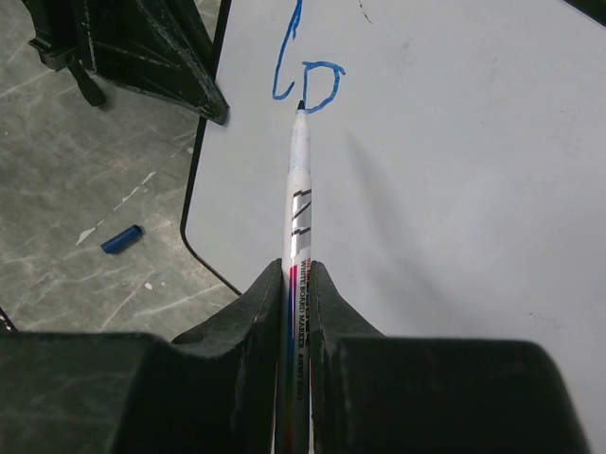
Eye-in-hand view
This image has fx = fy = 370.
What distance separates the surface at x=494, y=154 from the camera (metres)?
0.163
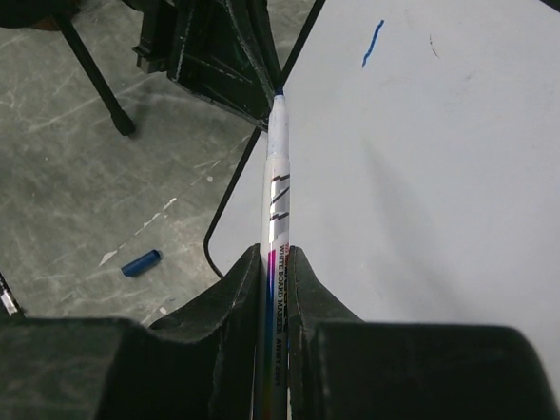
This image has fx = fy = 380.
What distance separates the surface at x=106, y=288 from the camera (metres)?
0.398
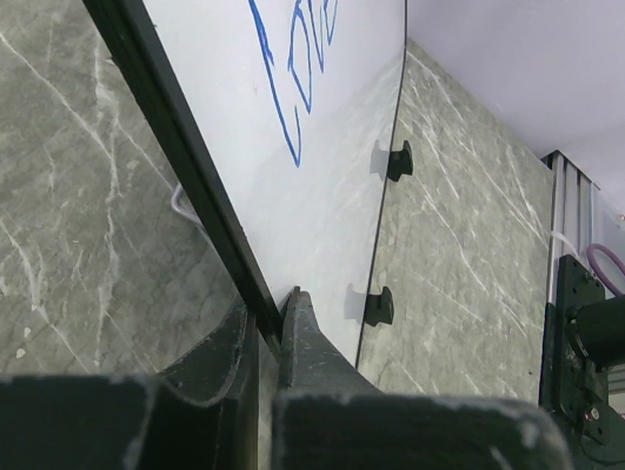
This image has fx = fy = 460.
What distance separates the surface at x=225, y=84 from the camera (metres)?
0.101
